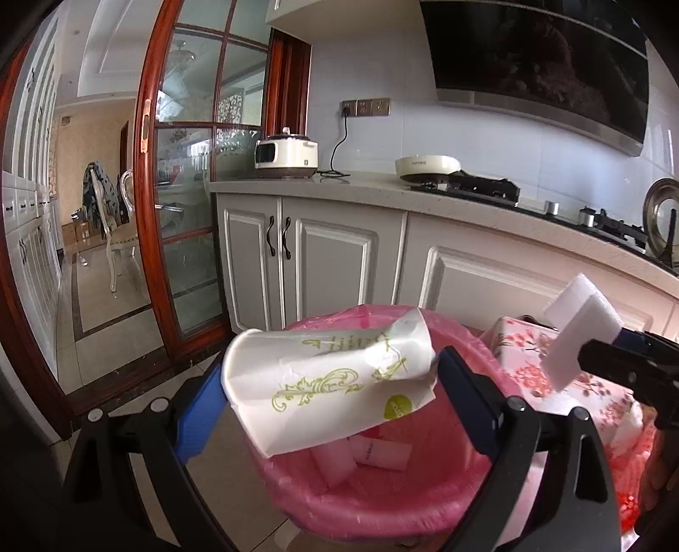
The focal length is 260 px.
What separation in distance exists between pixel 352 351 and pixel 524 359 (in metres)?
0.384

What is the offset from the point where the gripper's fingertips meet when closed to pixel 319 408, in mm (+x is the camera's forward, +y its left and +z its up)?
(-30, 8, -19)

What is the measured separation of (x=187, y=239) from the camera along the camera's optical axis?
1.046 meters

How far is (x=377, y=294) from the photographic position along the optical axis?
2.162 ft

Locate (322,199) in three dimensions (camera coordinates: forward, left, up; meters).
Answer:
(0.651, 0.041, 0.206)

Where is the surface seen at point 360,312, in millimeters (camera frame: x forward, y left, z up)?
(306, -25, -38)

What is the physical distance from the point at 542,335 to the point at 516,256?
0.166 m

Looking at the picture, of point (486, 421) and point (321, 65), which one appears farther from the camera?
point (321, 65)

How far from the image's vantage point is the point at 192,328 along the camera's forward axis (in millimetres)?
1172

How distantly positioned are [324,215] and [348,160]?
66.8 centimetres

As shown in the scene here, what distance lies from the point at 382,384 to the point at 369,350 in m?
0.019

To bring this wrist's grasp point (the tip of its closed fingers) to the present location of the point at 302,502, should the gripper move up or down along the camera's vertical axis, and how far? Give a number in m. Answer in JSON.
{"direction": "down", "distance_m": 0.091}

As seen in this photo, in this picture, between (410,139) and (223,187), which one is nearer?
(223,187)

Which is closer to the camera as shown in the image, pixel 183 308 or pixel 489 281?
pixel 489 281

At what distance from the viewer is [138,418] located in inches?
2.21

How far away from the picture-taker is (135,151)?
2.215ft

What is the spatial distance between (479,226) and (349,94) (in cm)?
102.6

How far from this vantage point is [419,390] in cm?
10.9

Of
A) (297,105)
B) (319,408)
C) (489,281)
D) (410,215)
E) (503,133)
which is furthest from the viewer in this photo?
(297,105)

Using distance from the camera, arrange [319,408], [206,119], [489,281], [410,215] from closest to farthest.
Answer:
1. [319,408]
2. [489,281]
3. [410,215]
4. [206,119]

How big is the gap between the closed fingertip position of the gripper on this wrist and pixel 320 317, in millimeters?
167

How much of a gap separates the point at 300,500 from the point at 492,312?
1.751 feet

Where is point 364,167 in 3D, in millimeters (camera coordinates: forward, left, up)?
(1157, -120, 531)

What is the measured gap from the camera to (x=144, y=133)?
669mm

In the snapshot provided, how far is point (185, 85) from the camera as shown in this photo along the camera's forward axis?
75.0 centimetres

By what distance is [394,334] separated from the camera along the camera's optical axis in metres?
0.105

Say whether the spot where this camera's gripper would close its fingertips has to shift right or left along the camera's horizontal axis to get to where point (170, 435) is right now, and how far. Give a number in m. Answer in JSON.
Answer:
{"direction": "left", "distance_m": 0.052}
